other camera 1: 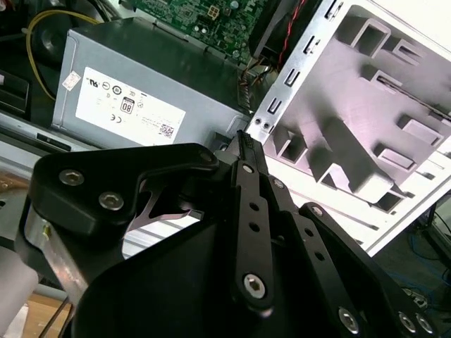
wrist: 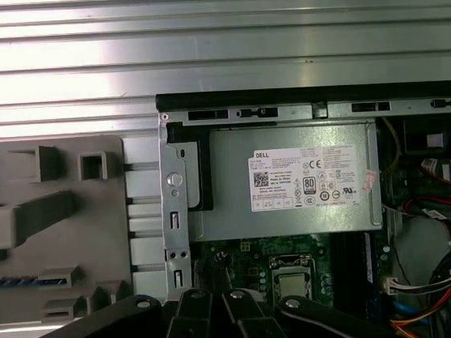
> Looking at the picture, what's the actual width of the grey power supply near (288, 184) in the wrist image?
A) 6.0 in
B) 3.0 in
B
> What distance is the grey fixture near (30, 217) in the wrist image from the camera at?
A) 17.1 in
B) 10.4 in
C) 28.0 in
B
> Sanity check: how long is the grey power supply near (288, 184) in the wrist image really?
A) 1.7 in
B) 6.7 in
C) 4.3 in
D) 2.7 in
C
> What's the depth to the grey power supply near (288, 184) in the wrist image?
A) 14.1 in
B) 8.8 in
B
